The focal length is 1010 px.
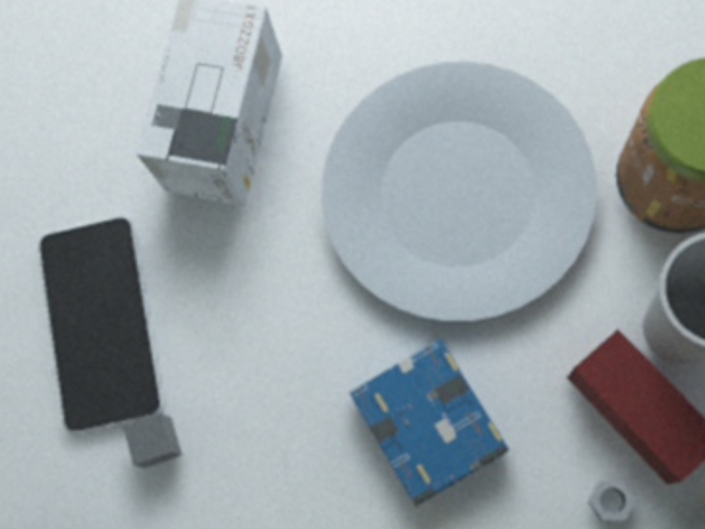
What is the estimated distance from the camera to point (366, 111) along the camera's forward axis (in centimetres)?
74.7

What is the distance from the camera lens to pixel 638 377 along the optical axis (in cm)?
65.2

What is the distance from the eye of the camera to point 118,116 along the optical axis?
0.78 metres

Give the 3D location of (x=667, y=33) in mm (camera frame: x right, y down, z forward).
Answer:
(231, -169, 758)

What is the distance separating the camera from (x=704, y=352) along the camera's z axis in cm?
61.2

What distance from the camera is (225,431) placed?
2.323ft

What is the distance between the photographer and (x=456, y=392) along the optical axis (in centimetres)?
67.5

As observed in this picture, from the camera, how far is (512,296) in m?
0.70

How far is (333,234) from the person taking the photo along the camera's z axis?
0.72 m

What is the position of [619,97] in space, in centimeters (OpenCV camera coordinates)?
(19.4, -12.1, 74.9)

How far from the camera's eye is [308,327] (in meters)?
0.72
